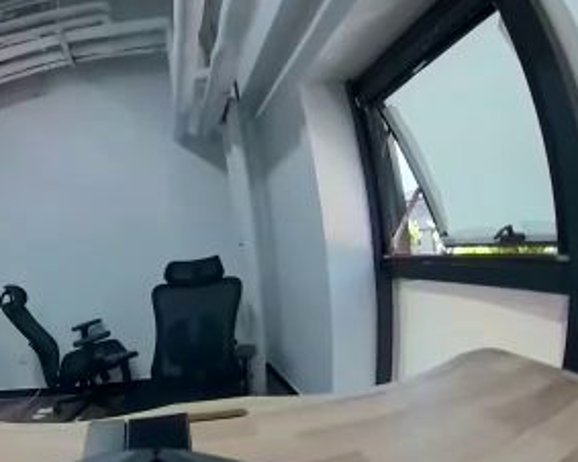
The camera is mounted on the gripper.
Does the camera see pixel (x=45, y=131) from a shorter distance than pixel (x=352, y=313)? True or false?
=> False
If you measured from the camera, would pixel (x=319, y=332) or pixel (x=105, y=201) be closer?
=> Pixel (x=319, y=332)
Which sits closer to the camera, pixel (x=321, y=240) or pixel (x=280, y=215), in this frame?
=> Pixel (x=321, y=240)
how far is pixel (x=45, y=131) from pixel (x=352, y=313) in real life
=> 8.1 ft
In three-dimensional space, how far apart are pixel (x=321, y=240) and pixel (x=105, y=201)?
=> 5.2 ft
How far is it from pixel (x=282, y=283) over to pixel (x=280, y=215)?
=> 1.4 ft
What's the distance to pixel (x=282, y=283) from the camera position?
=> 6.5 ft
